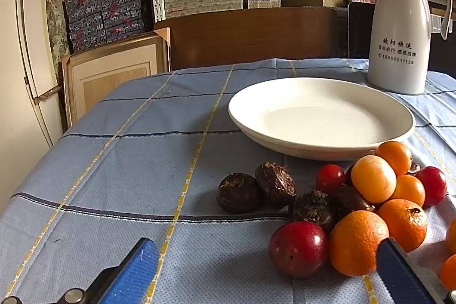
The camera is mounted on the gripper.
foreground pick, the large orange near (356, 236) vs the white oval dish: the large orange
lens-to-dark wrinkled fruit near (239, 193) distance: 23.3 cm
the dark wrinkled fruit near (239, 193) width, estimated: 4.2 cm
